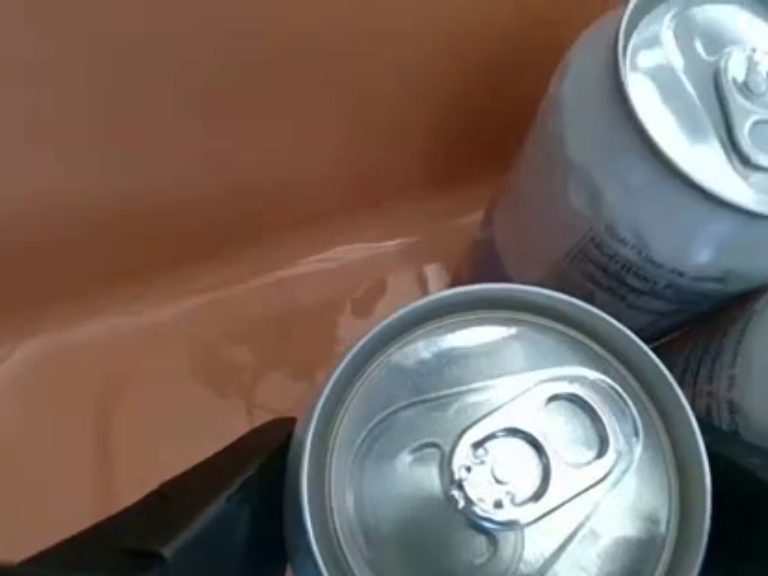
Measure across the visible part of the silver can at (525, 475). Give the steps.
Actual size ≈ 5.6 cm
Edge pixels: (291, 475), (707, 475)
Size in the image = 707 - 291 = 416 px
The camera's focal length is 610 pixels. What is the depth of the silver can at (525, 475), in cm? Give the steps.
Distance from the camera = focal length · actual size / size in the image = 610 · 5.6 / 416 = 8.2 cm
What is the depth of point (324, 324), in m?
0.202
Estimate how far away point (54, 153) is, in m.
0.146
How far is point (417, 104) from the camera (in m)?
0.184
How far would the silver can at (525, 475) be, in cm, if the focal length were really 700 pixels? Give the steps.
Distance from the camera = focal length · actual size / size in the image = 700 · 5.6 / 416 = 9.4 cm
